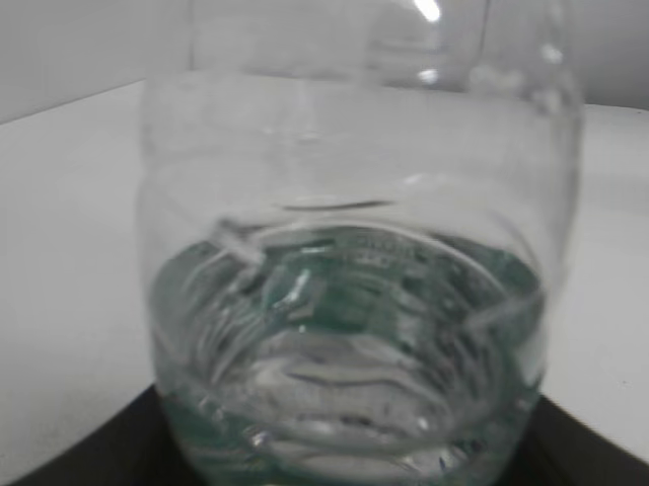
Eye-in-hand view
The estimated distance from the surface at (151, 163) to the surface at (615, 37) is 0.53 m.
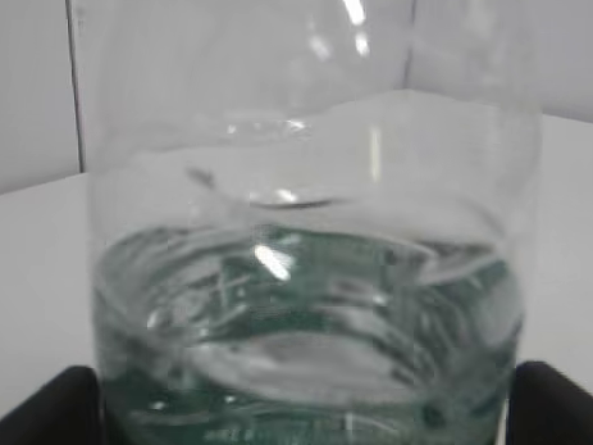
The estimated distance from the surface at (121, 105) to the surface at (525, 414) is 0.35 m.
